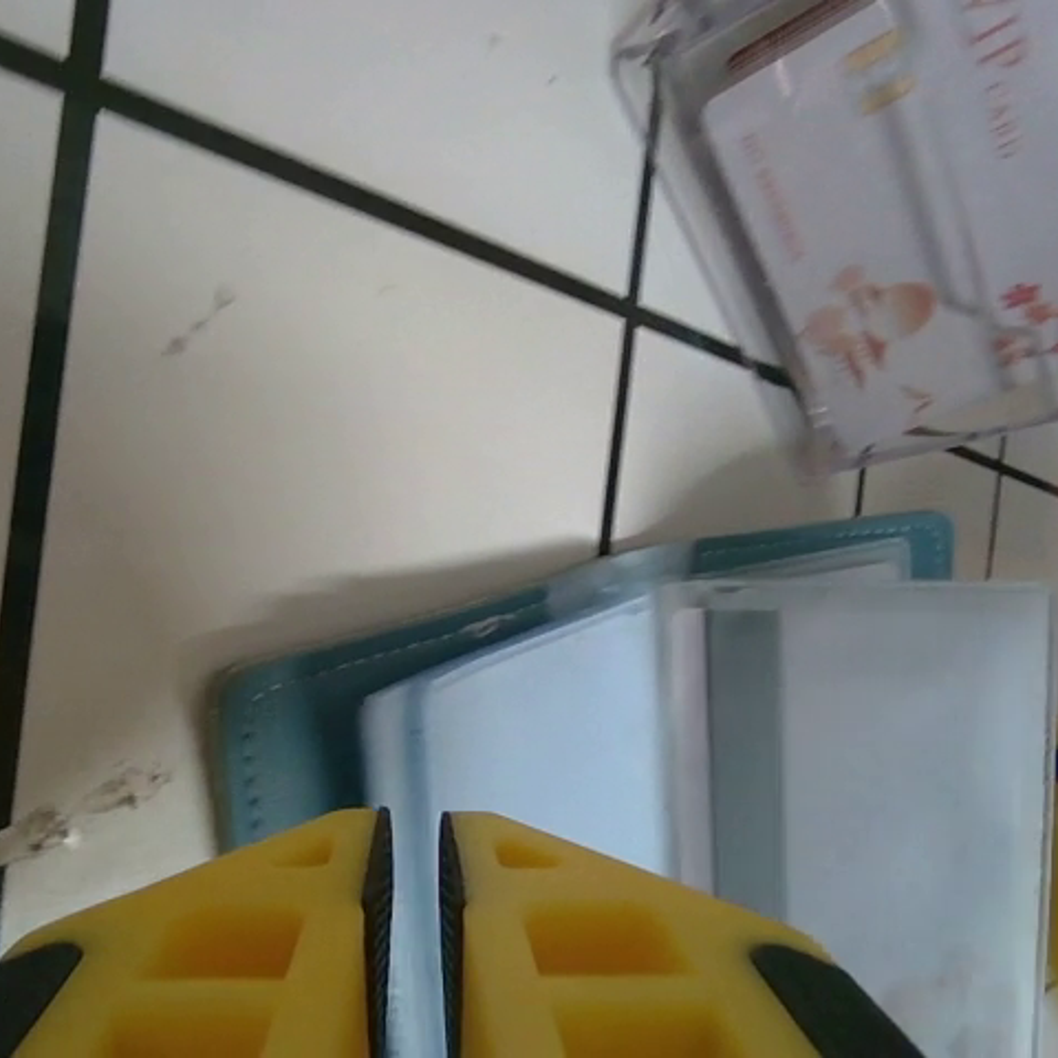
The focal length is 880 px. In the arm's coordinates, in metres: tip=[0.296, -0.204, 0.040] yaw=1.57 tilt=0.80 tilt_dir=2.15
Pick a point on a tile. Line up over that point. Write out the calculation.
Tile: at (474, 111)
Going straight down, the gripper lands at: (293, 792)
Gap right in the image ≈ 0.035 m
Gap up in the image ≈ 0.096 m
Image right, in the arm's axes = (cos(yaw), sin(yaw)) = (cos(1.57), sin(1.57)) = (0.001, 1.000)
Image up, in the arm's axes = (-sin(yaw), cos(yaw)) = (-1.000, 0.001)
Move = gap right × image right + gap up × image up = 0.035 × (0.001, 1.000) + 0.096 × (-1.000, 0.001) = (-0.096, 0.035) m
Goal = tip + move = (0.296, -0.204) + (-0.096, 0.035) = (0.200, -0.169) m
Length of the move = √((-0.096)² + 0.035²) = 0.102 m
Lined up before moving (within 0.02 m)? 0.102 ≥ 0.02, so no
